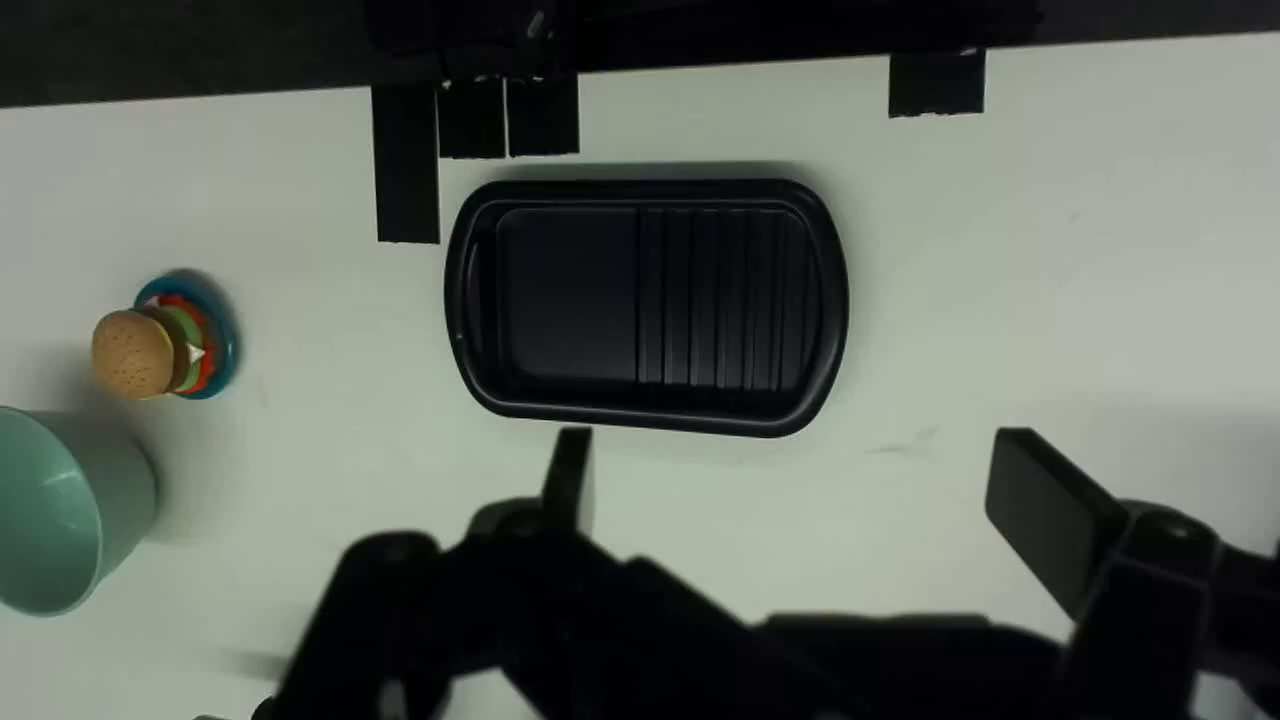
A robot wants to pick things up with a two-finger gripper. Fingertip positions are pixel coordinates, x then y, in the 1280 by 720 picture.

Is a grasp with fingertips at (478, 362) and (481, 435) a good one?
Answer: No

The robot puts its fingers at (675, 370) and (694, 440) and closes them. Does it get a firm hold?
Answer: Yes

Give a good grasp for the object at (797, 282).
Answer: [[637, 372], [638, 432]]

